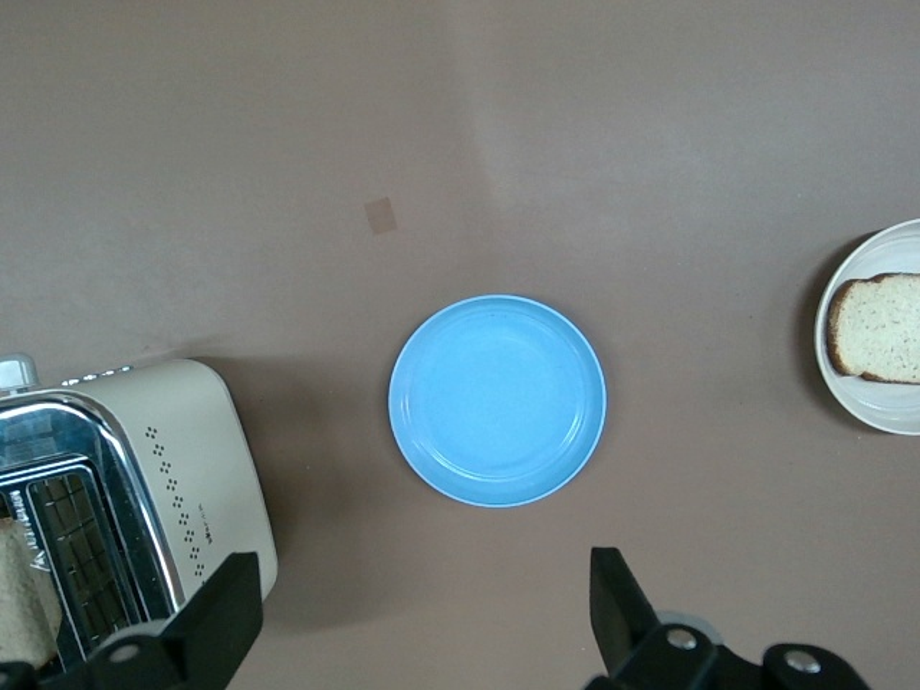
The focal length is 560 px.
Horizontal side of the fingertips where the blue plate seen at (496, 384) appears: right
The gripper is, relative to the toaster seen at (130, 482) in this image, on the right.
